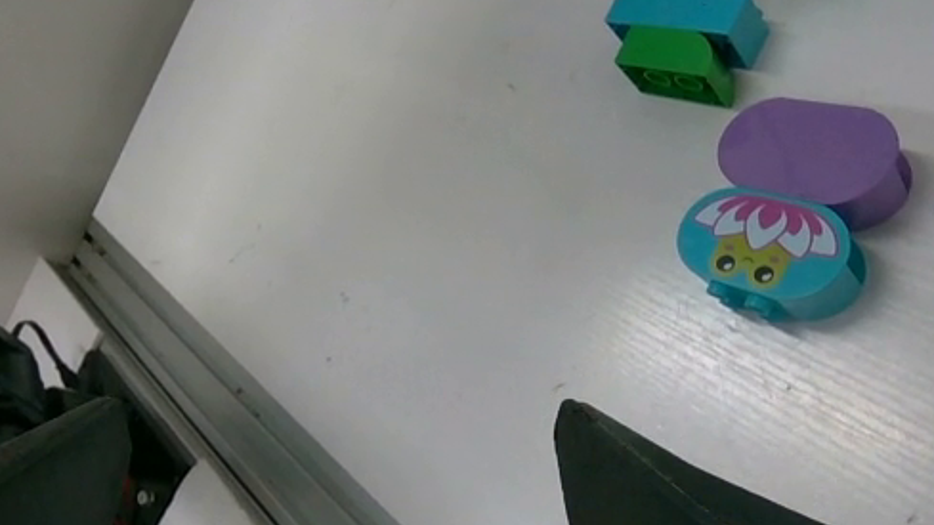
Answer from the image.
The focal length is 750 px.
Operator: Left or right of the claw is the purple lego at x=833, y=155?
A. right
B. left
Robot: A
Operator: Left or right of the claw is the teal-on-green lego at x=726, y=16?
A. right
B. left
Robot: A
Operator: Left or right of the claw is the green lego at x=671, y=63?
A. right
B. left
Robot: A
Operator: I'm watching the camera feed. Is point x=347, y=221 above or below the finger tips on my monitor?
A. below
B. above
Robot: B
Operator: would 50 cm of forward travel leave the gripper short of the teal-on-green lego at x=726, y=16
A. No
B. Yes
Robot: A
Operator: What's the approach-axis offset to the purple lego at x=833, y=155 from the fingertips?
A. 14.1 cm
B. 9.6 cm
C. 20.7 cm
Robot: A
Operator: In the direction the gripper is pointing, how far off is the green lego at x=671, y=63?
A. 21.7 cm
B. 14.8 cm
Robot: A
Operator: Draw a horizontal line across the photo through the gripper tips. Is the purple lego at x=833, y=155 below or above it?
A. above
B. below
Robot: A
